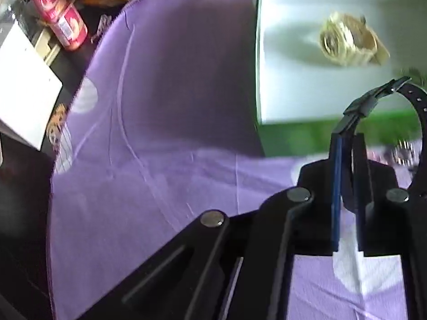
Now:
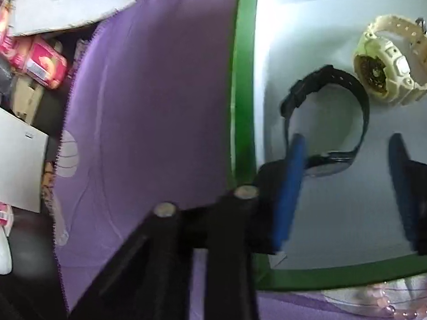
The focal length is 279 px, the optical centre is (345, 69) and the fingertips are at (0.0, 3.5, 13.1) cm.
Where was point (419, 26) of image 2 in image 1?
[362, 22]
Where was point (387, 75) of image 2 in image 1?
[339, 44]
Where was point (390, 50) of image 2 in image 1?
[343, 28]
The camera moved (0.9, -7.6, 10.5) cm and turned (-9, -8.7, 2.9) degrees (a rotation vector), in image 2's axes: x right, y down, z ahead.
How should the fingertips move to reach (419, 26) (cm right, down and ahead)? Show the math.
Match in image 1: (362, 22)
Lens distortion: small
Without the rotation = (362, 22) rotated by (9, 8.7, -2.9) degrees = (403, -28)
Disparity in y = -28 - 26 = -54 px
Pixels from centre = -28 - 69 = -97 px
Depth = (focal length × move down - pixels from centre × move ahead) / disparity = (279 × (-7.6) - (-97) × 10.5) / (-54) = (-2120.4 - (-1018.5)) / (-54) = -1101.9 / (-54) = 20.4 cm
Right of the camera ≈ 5.6 cm
Down from the camera ≈ -3.3 cm
From the fingertips = (right, down, depth) - fingertips = (5.6, -3.3, 20.4) - (0.0, 3.5, 13.1) = (5.6, -6.8, 7.3) cm
If I closed now, would that point be between the fingertips? no
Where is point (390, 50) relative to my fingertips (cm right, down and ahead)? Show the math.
Match in image 1: (343, 28)
Lens distortion: small
Without the rotation = (343, 28) rotated by (9, 8.7, -2.9) degrees = (383, -20)
Disparity in y = -20 - 50 = -70 px
Pixels from centre = -20 - 69 = -89 px
Depth = (focal length × move down - pixels from centre × move ahead) / disparity = (279 × (-7.6) - (-89) × 10.5) / (-70) = (-2120.4 - (-934.5)) / (-70) = -1185.9 / (-70) = 16.9 cm
Right of the camera = (x - centre x) × depth / focal length = (390 - 345) × 16.9 / 279 = 2.7 cm
Down from the camera = (y - centre y) × depth / focal length = (50 - 69) × 16.9 / 279 = -1.2 cm
From the fingertips = (right, down, depth) - fingertips = (2.7, -1.2, 16.9) - (0.0, 3.5, 13.1) = (2.7, -4.7, 3.8) cm
If I closed now, would that point be between the fingertips? no
